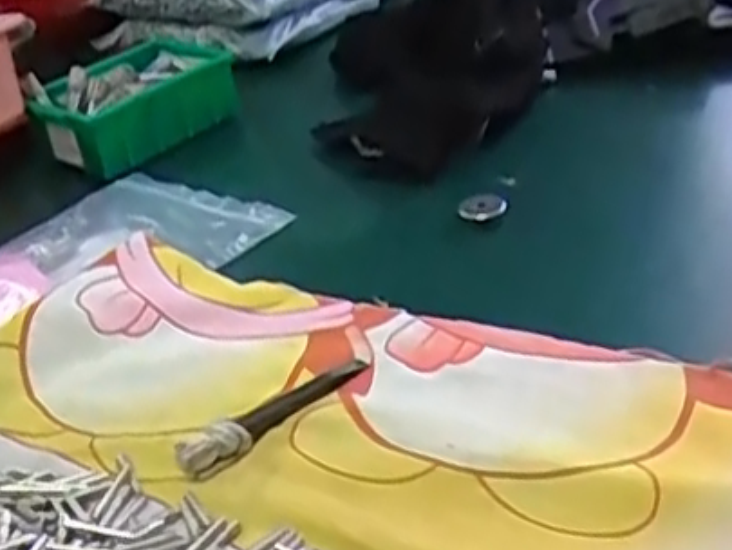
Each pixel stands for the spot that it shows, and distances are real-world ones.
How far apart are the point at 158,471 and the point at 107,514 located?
31 mm

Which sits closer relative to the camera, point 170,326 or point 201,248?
point 170,326

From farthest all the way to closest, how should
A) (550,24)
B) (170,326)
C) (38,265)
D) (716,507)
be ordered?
(550,24)
(38,265)
(170,326)
(716,507)

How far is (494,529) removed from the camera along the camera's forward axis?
1.356 feet

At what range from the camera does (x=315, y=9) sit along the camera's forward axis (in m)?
0.940

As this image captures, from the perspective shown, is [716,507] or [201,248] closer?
[716,507]

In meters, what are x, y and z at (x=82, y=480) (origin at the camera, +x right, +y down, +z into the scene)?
(-0.127, 0.092, 0.469)

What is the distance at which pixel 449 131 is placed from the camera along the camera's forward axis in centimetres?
72.1

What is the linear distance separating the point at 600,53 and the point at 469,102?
168 millimetres

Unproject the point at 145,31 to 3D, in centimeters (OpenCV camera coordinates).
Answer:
(-20.3, -22.4, 95.7)

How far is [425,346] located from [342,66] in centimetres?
39.9

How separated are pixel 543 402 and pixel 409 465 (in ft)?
0.233

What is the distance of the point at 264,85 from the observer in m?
0.918

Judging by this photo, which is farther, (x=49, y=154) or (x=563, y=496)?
(x=49, y=154)

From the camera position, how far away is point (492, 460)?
43.7cm

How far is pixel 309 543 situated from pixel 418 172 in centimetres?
33.3

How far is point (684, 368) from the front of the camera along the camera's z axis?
471mm

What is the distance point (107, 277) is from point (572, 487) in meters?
0.300

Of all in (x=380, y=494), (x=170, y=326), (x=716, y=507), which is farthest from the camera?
(x=170, y=326)

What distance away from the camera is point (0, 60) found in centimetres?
72.1

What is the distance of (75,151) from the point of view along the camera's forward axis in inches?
30.40

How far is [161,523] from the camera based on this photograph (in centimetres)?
43.4

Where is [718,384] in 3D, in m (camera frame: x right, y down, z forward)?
(0.158, 0.049, 0.462)
